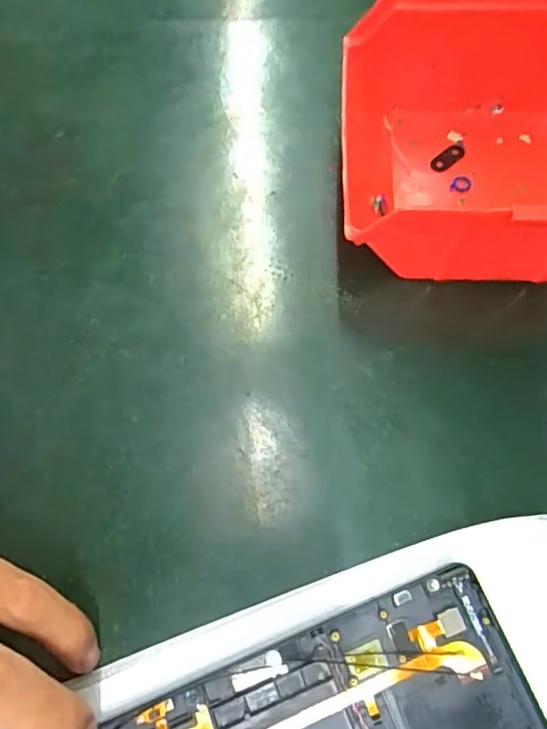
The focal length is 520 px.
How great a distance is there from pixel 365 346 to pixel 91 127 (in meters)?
0.202

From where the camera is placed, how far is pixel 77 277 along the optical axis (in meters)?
0.264

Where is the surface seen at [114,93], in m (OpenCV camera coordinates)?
(-0.094, -0.161, 0.310)

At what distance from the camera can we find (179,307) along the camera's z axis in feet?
0.841

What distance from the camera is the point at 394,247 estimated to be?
9.14 inches

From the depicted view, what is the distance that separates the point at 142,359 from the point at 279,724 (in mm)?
160

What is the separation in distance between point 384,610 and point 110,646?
0.357ft

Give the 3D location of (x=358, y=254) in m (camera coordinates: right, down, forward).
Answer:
(0.044, -0.057, 0.270)

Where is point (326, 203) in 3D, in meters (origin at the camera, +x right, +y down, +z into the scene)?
(0.028, -0.087, 0.282)

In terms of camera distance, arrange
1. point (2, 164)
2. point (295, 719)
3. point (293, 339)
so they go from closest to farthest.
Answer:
1. point (295, 719)
2. point (293, 339)
3. point (2, 164)

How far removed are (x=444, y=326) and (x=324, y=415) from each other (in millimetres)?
78

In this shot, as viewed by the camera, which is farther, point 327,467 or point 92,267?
point 92,267

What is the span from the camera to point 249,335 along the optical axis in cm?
25.2

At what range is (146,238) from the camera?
0.888 feet

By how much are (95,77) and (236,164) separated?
111 mm

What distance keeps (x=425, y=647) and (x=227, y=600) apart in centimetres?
8.0

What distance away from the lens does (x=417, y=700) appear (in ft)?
0.651

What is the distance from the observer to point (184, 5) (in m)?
0.321

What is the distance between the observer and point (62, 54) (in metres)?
0.321

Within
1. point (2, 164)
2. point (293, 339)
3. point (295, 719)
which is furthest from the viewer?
point (2, 164)

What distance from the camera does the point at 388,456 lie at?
23.5cm

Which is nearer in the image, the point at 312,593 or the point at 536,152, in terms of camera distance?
the point at 312,593
